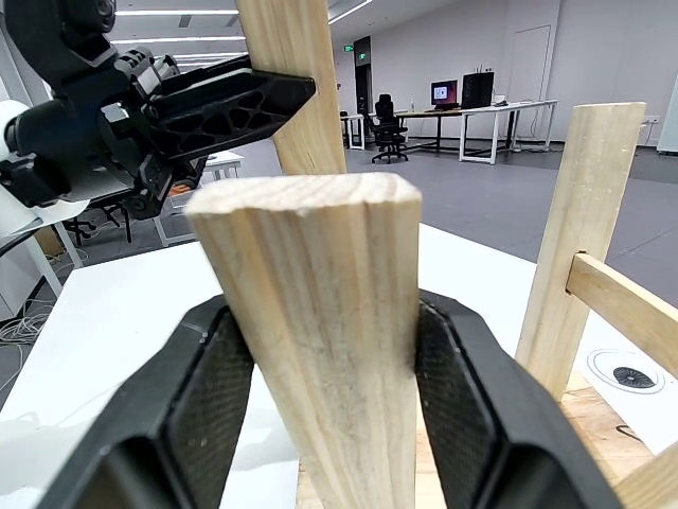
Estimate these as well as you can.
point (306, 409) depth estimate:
9.1 centimetres
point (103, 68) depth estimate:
14.4 centimetres
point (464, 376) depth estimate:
6.1 centimetres
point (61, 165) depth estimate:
16.7 centimetres
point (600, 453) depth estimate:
21.8 centimetres
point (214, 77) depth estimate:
14.9 centimetres
